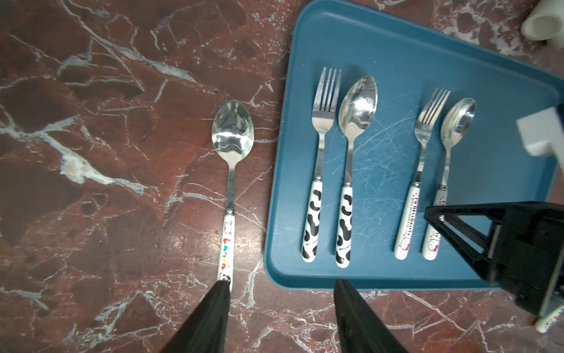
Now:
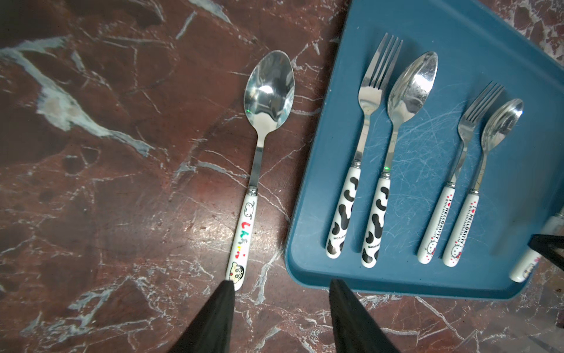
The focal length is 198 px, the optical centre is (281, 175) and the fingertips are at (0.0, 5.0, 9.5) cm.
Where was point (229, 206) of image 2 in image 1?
[213, 226]
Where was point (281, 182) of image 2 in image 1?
[255, 200]
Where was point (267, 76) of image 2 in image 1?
[226, 121]
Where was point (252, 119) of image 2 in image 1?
[222, 154]
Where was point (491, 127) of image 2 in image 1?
[447, 126]
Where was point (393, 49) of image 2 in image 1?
[334, 78]
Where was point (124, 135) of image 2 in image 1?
[123, 180]
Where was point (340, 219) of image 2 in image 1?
[310, 227]
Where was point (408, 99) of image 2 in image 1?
[358, 115]
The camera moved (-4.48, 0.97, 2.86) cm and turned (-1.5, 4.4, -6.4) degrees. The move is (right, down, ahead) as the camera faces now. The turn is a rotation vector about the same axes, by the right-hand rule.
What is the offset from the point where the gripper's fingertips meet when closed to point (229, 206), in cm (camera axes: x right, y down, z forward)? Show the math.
Match in image 1: (213, 226)
Lens distortion: small
With the camera's turn undone = (213, 226) rotated by (1.5, -4.4, 6.4) degrees = (191, 213)
Disparity in x = 191 − 229 = -38 px
Pixels from centre = 191 − 281 = -90 px
Depth = (focal length × move right − pixels from centre × move ahead) ÷ disparity = (198 × (-4.48) − (-90) × 2.86) ÷ (-38) = (-887.04 − (-257.4)) ÷ (-38) = -629.64 ÷ (-38) = 16.6 cm
Right of the camera ≈ -4.3 cm
Down from the camera ≈ 2.4 cm
Offset = (right, down, depth) − fingertips = (-4.3, 2.4, 16.6) − (0.0, 5.0, 9.5) = (-4.3, -2.6, 7.1) cm
Between the fingers? no
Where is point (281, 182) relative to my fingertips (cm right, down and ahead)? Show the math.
Match in image 1: (255, 200)
Lens distortion: small
With the camera's turn undone = (255, 200) rotated by (1.5, -4.4, 6.4) degrees = (237, 191)
Disparity in x = 237 − 281 = -44 px
Pixels from centre = 237 − 281 = -44 px
Depth = (focal length × move right − pixels from centre × move ahead) ÷ disparity = (198 × (-4.48) − (-44) × 2.86) ÷ (-44) = (-887.04 − (-125.84)) ÷ (-44) = -761.2 ÷ (-44) = 17.3 cm
Right of the camera = (x − centre x) × depth ÷ focal length = (281 − 281) × 17.3 ÷ 198 = 0.0 cm
Down from the camera = (y − centre y) × depth ÷ focal length = (182 − 175) × 17.3 ÷ 198 = 0.6 cm
Offset = (right, down, depth) − fingertips = (0.0, 0.6, 17.3) − (0.0, 5.0, 9.5) = (0.0, -4.4, 7.8) cm
Between the fingers? no
